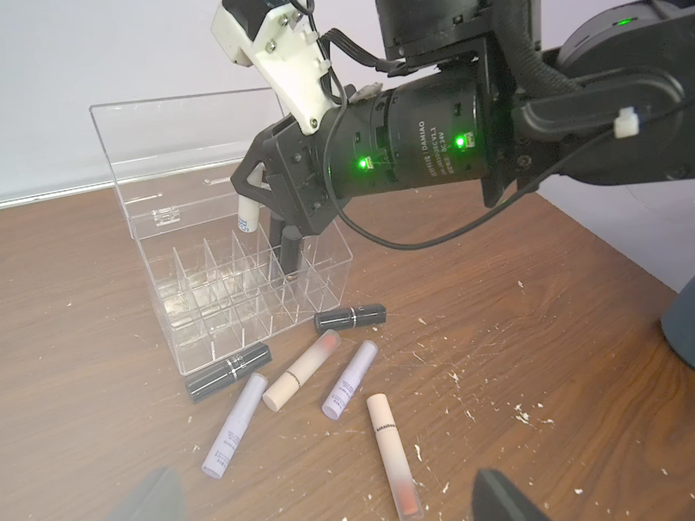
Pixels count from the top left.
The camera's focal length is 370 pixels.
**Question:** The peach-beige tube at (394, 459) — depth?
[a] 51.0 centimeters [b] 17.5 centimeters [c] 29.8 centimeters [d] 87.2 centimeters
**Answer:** c

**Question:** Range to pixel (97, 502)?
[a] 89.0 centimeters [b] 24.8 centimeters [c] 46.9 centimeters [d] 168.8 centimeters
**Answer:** b

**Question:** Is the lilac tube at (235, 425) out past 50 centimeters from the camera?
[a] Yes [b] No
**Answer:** b

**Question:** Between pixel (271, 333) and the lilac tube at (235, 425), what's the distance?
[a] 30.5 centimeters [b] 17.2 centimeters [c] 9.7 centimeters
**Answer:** c

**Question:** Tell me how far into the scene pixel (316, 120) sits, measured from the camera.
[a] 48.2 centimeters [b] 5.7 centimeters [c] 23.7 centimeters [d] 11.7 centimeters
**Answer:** c

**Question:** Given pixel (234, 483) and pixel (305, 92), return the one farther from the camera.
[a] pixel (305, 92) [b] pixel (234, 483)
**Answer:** b

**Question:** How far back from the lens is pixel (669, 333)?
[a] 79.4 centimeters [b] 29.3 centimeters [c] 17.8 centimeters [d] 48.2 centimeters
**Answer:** d

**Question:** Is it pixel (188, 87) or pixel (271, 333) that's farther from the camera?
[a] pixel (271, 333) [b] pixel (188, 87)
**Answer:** b

